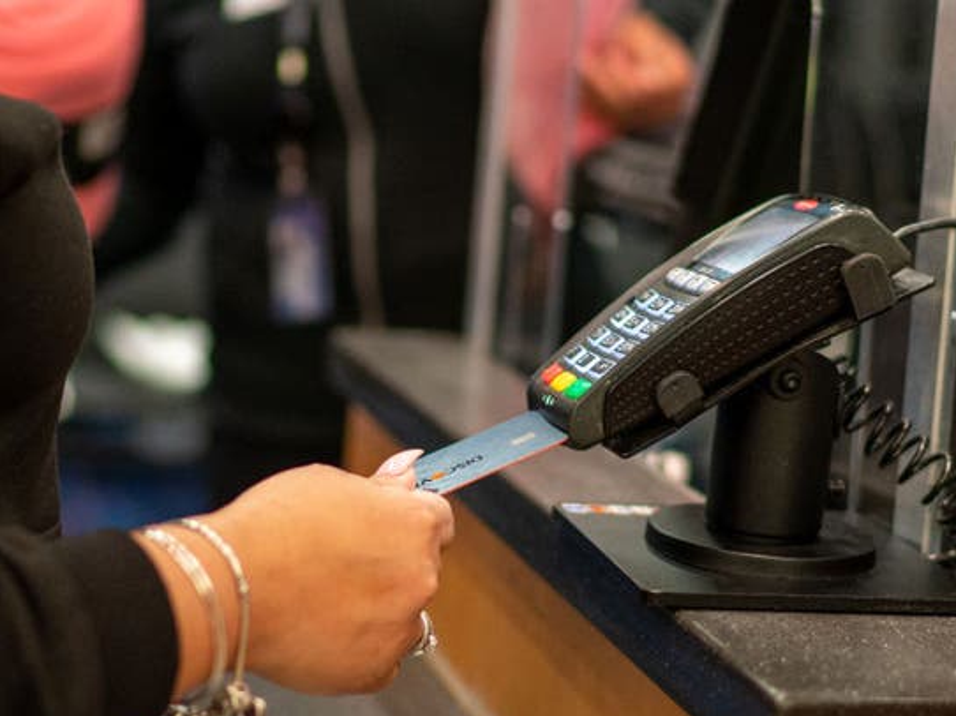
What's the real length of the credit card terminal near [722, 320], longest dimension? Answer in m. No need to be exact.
Around 0.16 metres, longest side.
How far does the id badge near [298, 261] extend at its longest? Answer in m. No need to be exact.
Estimated 0.11 metres.
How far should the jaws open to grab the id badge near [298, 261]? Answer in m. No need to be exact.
That'd be about 0.05 metres.
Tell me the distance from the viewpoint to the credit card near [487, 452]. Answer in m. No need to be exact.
Close to 1.16 metres.
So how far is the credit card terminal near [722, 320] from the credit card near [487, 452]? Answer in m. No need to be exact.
roughly 0.12 metres
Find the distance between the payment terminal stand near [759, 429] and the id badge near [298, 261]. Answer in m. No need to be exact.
Straight line: 1.17 metres.
